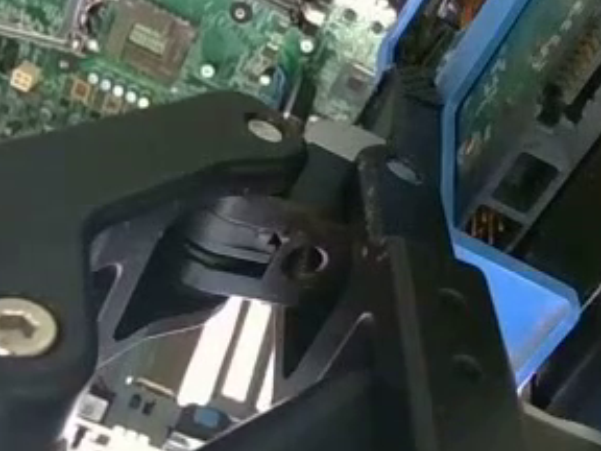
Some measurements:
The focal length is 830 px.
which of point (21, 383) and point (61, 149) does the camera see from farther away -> point (61, 149)
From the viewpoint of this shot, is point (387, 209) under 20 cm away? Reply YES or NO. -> YES
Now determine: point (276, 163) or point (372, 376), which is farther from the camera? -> point (276, 163)
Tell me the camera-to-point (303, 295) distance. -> 10.9 cm
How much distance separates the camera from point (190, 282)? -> 10.7 cm
